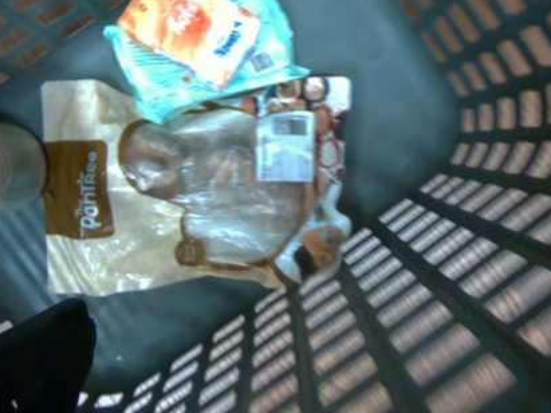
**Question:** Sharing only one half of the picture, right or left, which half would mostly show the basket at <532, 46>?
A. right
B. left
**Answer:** A.

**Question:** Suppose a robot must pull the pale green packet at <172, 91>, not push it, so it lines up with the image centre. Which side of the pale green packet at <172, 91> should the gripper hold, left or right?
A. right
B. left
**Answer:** A.

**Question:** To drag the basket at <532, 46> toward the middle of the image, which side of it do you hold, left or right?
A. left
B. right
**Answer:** A.

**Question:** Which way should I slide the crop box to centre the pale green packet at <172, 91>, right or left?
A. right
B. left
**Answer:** B.

